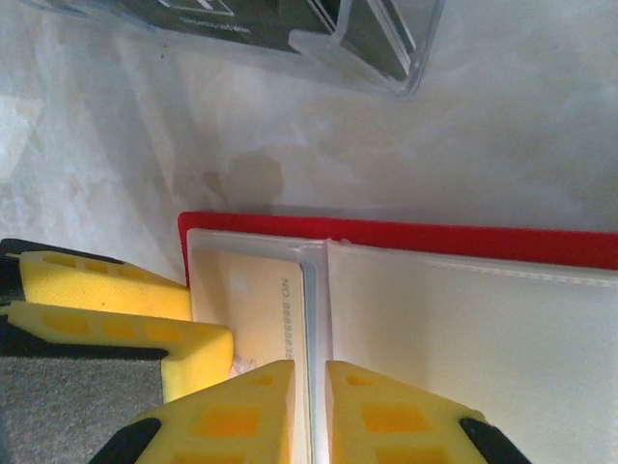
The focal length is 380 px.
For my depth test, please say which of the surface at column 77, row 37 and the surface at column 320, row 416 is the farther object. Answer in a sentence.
Out of the surface at column 77, row 37 and the surface at column 320, row 416, the one further from the camera is the surface at column 77, row 37.
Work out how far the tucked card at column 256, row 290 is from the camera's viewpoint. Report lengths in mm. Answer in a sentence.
The tucked card at column 256, row 290 sits 118 mm from the camera.
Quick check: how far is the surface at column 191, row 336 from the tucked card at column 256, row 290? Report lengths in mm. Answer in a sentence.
The distance of the surface at column 191, row 336 from the tucked card at column 256, row 290 is about 23 mm.
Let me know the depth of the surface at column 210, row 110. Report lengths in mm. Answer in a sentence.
As far as I can tell, the surface at column 210, row 110 is 130 mm from the camera.
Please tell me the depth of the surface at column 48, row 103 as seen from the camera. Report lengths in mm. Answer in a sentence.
The photo places the surface at column 48, row 103 at a depth of 223 mm.
